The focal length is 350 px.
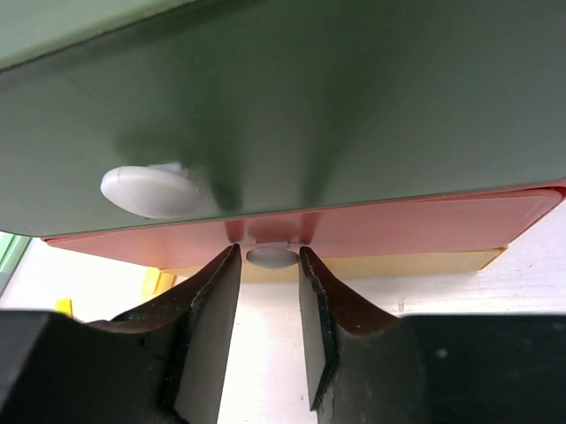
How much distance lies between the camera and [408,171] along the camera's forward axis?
0.259 feet

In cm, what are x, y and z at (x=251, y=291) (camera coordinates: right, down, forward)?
(-2.4, 5.7, 26.3)

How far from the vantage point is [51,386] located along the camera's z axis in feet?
0.11

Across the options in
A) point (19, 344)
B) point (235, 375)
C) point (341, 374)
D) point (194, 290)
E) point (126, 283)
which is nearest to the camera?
point (19, 344)

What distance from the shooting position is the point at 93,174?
0.08 meters

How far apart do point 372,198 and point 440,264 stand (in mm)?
122

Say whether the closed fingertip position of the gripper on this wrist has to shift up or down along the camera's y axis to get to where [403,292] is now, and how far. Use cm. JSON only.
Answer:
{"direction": "down", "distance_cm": 3.3}

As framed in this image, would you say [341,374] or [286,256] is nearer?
[341,374]

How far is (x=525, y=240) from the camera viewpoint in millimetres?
211

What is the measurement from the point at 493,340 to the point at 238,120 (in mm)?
49

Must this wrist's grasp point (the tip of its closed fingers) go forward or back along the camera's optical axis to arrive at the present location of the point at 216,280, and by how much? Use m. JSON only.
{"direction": "back", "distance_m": 0.046}

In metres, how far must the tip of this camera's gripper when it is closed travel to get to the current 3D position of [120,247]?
0.07

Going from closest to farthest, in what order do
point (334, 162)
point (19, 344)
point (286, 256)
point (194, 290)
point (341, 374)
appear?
point (19, 344), point (341, 374), point (334, 162), point (194, 290), point (286, 256)

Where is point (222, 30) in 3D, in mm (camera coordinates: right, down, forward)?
(-7, -23, 42)

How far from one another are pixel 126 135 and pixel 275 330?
208mm

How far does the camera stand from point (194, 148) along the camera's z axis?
6.9 centimetres

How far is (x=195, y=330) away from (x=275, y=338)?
18.3 cm

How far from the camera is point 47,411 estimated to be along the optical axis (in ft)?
0.11

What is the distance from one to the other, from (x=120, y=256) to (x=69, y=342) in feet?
0.49

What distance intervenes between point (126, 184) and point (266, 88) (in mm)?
36

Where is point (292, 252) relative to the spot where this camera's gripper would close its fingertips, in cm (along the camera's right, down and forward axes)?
(1.0, -0.2, -0.1)

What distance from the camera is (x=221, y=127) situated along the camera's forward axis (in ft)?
0.20

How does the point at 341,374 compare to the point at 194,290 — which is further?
the point at 194,290

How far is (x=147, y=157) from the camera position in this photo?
0.239 feet

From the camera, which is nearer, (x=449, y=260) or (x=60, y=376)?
(x=60, y=376)

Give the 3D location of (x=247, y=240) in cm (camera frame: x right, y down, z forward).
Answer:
(-1.5, 1.0, 14.1)

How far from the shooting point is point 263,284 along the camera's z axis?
26.2 centimetres
